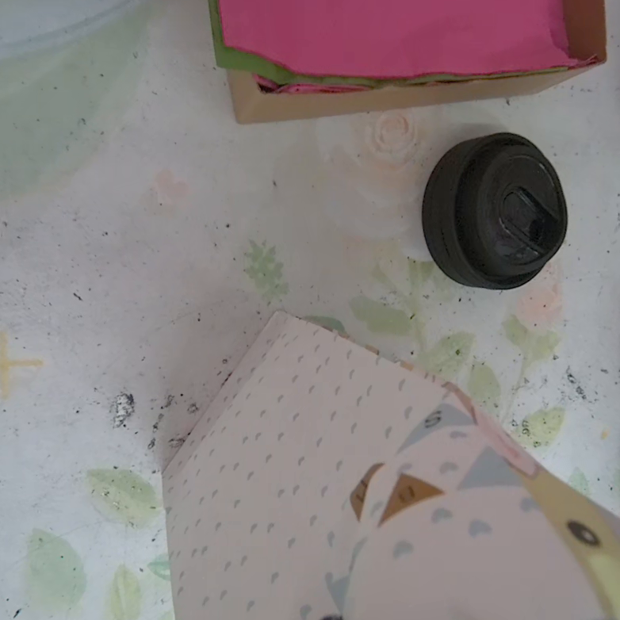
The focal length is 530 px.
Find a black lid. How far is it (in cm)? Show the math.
Pixel: (491, 205)
Opposite edges: (424, 231), (562, 194)
Span in the image = √((562 − 424)² + (231 − 194)²) = 143 px
Physical span ≈ 8.9 cm
Distance = focal length × physical span ÷ span in the image = 530 × 8.9 ÷ 143 = 33.0 cm
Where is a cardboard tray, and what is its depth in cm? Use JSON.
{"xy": [259, 106], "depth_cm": 26.4}
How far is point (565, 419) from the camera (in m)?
0.411
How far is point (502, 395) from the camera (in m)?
0.385
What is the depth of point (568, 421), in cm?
41.3
